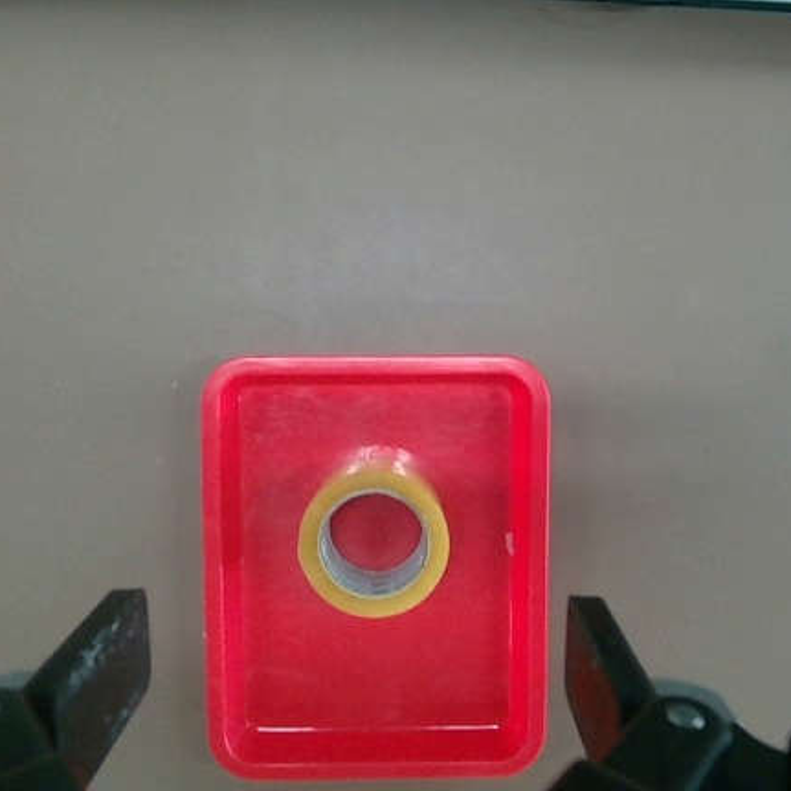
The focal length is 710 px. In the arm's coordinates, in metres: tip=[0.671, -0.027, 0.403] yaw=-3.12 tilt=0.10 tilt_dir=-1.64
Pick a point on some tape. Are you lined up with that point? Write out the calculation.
Tape: at (375, 549)
Going straight down, the gripper lands at: (388, 420)
Error right in the picture ≈ -0.012 m
Error up in the picture ≈ -0.106 m
Picture right, in the arm's axes = (cos(yaw), sin(yaw)) = (cos(-3.12), sin(-3.12)) = (-1.000, -0.022)
Picture up, in the arm's axes = (-sin(yaw), cos(yaw)) = (0.022, -1.000)
Move = error right × picture right + error up × picture up = -0.012 × (-1.000, -0.022) + (-0.106) × (0.022, -1.000) = (0.010, 0.106) m
Target = tip + move = (0.671, -0.027) + (0.010, 0.106) = (0.681, 0.079) m
Distance to move = √(0.010² + 0.106²) = 0.106 m
Lined up (within 0.02 m)? 0.106 ≥ 0.02, so no
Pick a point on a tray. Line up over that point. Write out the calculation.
Tray: at (243, 461)
Going straight down, the gripper lands at: (388, 420)
Error right in the picture ≈ -0.118 m
Error up in the picture ≈ -0.032 m
Picture right, in the arm's axes = (cos(yaw), sin(yaw)) = (cos(-3.12), sin(-3.12)) = (-1.000, -0.022)
Picture up, in the arm's axes = (-sin(yaw), cos(yaw)) = (0.022, -1.000)
Move = error right × picture right + error up × picture up = -0.118 × (-1.000, -0.022) + (-0.032) × (0.022, -1.000) = (0.117, 0.035) m
Target = tip + move = (0.671, -0.027) + (0.117, 0.035) = (0.788, 0.008) m
Distance to move = √(0.117² + 0.035²) = 0.122 m
Lined up before moving (within 0.02 m)? 0.122 ≥ 0.02, so no
